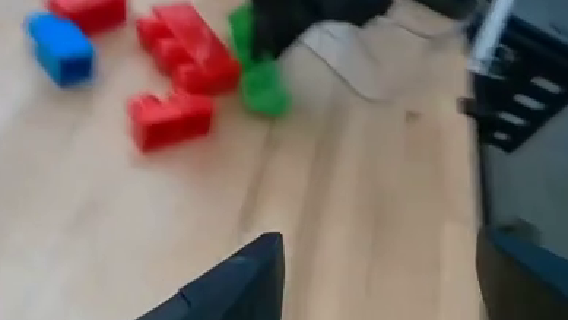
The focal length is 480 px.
1. In 'from the camera, the small blue block at (66, 54) is on the ___ of the red block at (173, 120)', which option is incorrect, right or left?
right
2. Suppose a robot labels objects in order along a horizontal pass, and the small blue block at (66, 54) gets an earlier label than the red block at (173, 120). Did it start at the left or right?
left
